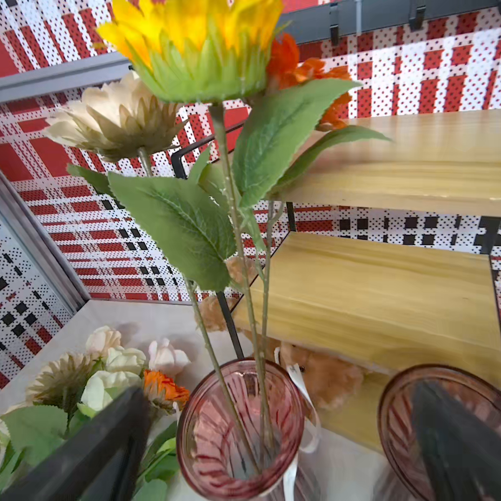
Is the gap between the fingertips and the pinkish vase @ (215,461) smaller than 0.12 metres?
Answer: Nope.
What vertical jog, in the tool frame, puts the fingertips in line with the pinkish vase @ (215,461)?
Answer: 0.150 metres down.
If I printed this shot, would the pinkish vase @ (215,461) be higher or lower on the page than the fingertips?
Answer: Lower.
